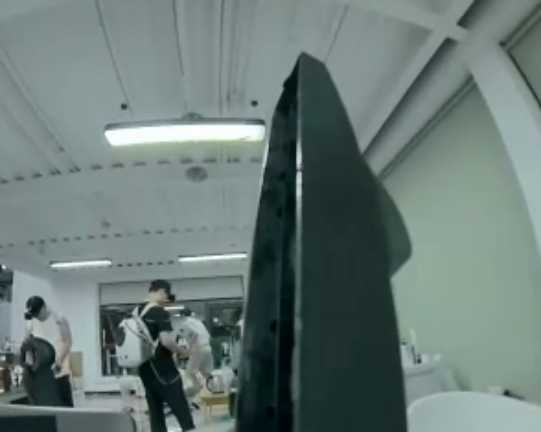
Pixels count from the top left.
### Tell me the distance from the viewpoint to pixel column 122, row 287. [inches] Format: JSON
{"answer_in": 173.1}

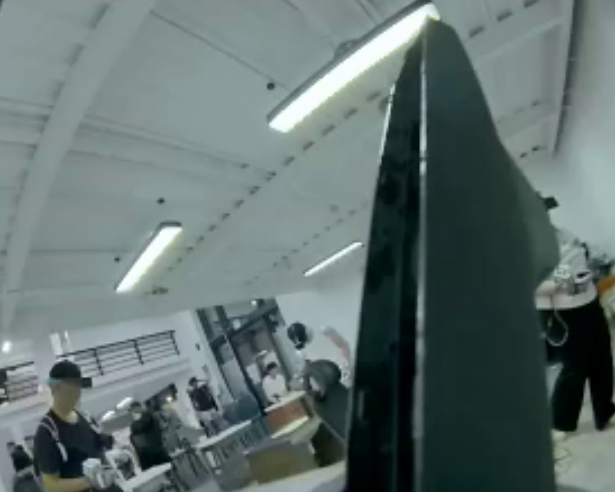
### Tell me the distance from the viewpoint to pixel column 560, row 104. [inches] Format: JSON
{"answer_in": 124.6}

